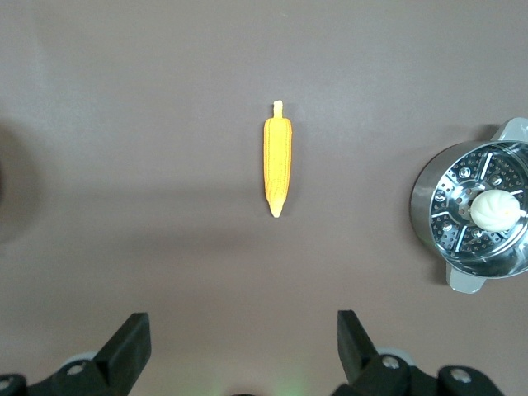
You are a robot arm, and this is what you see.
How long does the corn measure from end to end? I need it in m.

0.208

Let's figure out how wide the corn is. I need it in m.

0.050

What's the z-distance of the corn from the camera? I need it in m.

0.564

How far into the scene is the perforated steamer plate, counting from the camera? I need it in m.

0.617

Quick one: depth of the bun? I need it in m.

0.570

